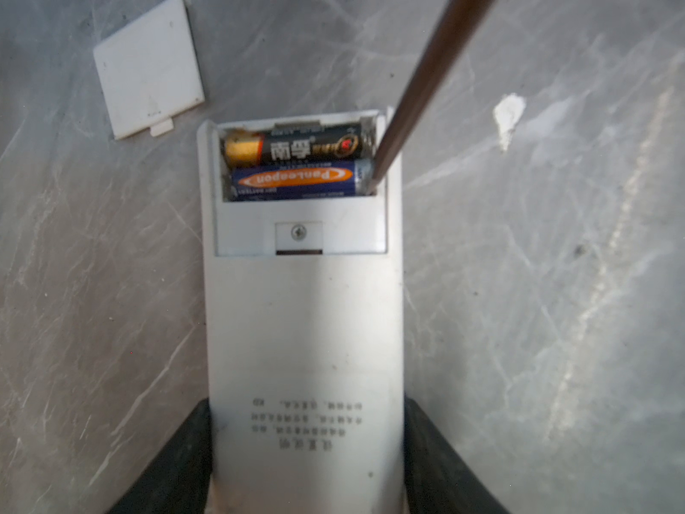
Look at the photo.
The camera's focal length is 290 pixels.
Suppose the image is rotated 180 degrees. Which of the remote control or the blue-and-orange battery located at (293, 180) would end up nearer the bottom edge?
the blue-and-orange battery

If the items were listed from top to bottom as they appear in the image, would the blue-and-orange battery located at (293, 180) come after the remote control?
no

